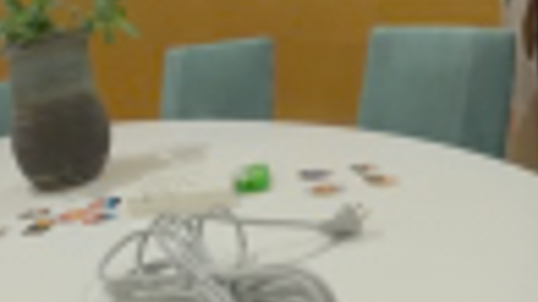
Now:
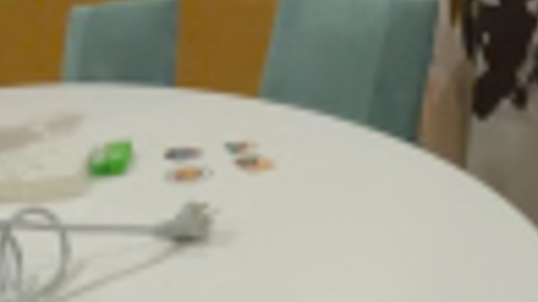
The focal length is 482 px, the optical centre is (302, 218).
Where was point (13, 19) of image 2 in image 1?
[98, 61]
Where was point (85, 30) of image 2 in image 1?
[182, 71]
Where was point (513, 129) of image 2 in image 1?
out of view
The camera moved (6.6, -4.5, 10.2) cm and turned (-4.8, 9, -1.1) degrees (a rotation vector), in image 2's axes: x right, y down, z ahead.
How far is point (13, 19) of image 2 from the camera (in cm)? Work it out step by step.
In image 1: (98, 61)
Lens distortion: too large to triangulate
Depth by eye ≈ 252.8 cm
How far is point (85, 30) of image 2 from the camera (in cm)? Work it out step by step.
In image 1: (182, 71)
Lens distortion: too large to triangulate
Depth by eye ≈ 152.1 cm
